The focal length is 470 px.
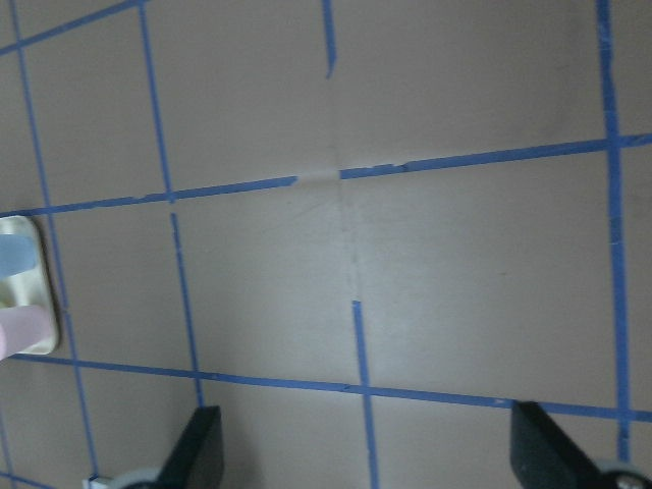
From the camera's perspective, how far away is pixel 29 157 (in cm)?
71.3

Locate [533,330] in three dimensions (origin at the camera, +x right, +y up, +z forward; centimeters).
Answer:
(19.0, -8.4, 44.5)

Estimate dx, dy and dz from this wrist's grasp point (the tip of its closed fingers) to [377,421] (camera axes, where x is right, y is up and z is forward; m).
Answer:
(0.040, -0.142, 0.370)

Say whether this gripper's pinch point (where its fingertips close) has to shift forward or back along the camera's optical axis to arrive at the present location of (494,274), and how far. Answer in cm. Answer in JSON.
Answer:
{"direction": "forward", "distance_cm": 29.3}

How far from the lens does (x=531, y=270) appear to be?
1.437ft

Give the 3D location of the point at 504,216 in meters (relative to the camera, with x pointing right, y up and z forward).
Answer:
(0.162, 0.023, 0.441)

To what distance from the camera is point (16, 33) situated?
68.3cm

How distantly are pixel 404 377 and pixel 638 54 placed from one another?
14.43 inches

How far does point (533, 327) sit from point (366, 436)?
8.96 inches

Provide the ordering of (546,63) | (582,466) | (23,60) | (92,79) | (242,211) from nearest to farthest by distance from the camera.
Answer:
(582,466) < (546,63) < (242,211) < (92,79) < (23,60)

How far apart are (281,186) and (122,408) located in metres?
0.437

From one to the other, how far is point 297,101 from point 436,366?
0.319 metres

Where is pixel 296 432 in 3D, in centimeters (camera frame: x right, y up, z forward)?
(-4.3, -23.5, 57.8)

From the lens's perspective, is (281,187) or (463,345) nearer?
(463,345)

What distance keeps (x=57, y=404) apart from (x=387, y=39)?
75.7cm

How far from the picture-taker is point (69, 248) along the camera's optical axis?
0.705m

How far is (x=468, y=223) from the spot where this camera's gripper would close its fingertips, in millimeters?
329

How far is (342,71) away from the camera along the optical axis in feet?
1.594

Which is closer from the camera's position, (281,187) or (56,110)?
(281,187)

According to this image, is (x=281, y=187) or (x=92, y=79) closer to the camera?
(x=281, y=187)

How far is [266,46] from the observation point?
1.702 ft

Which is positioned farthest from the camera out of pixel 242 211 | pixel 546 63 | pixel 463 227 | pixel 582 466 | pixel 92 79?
pixel 92 79

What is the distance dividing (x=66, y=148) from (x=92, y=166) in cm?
5.6

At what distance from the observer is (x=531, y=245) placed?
0.435 metres

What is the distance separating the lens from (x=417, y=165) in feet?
1.535

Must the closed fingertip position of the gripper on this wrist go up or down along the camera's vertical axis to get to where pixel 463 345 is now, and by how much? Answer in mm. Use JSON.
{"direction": "down", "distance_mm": 46}

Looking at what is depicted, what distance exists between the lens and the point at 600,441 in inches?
17.10
